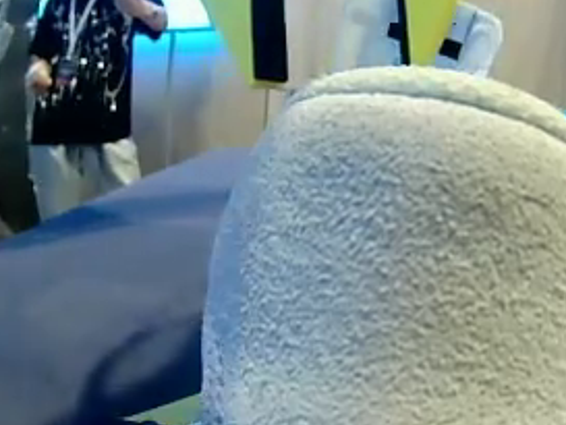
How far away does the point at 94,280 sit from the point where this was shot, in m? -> That's 0.284m.
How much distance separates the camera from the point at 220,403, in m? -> 0.063m or so.
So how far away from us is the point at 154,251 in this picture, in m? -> The camera is 0.341m from the point at 154,251.
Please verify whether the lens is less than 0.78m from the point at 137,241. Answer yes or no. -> yes
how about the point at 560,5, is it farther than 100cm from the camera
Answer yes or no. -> yes
